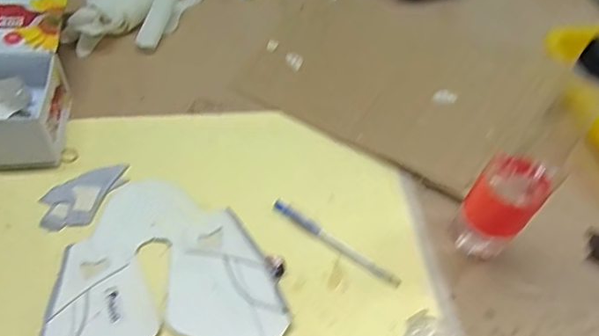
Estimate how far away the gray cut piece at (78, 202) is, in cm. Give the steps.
Edges: (43, 204), (128, 165)
Physical size across the line of sight ≈ 9.4 cm
Size in the image = √((128 − 43)² + (204 − 165)²) = 94 px
Focal length ≈ 500 px
Depth = focal length × physical size ÷ size in the image = 500 × 9.4 ÷ 94 = 50.0 cm
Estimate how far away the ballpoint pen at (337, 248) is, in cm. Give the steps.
Edges: (274, 203), (399, 286)
Physical size across the line of sight ≈ 14.4 cm
Size in the image = √((399 − 274)² + (286 − 203)²) = 150 px
Depth = focal length × physical size ÷ size in the image = 500 × 14.4 ÷ 150 = 48.0 cm
